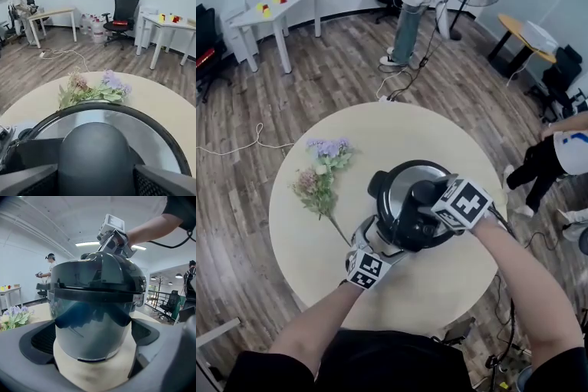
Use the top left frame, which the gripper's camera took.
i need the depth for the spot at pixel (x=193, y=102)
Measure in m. I'd estimate 1.435 m.
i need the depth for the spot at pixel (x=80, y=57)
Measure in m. I'd estimate 2.259 m.
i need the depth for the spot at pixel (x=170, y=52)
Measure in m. I'd estimate 2.405 m.
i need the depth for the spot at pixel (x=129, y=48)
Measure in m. I'd estimate 2.489 m.
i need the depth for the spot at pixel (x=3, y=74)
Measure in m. I'd estimate 2.102 m.
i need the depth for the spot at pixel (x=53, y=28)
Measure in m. I'd estimate 3.786 m.
